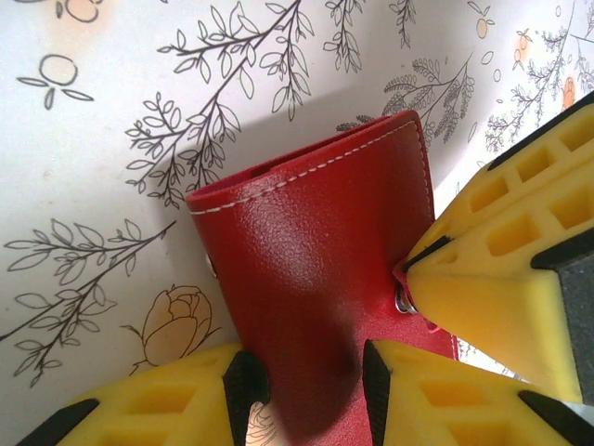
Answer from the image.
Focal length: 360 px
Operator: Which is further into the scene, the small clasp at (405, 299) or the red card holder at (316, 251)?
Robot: the small clasp
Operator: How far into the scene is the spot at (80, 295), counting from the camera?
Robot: 7.2 cm
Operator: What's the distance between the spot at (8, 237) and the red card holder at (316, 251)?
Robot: 5.9 cm
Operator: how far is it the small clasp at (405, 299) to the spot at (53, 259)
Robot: 8.8 cm
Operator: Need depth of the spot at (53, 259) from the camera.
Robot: 6.8 cm
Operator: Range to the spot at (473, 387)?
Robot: 6.6 cm
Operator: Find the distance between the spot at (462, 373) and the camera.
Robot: 6.9 cm
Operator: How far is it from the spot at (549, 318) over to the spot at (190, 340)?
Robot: 7.5 cm
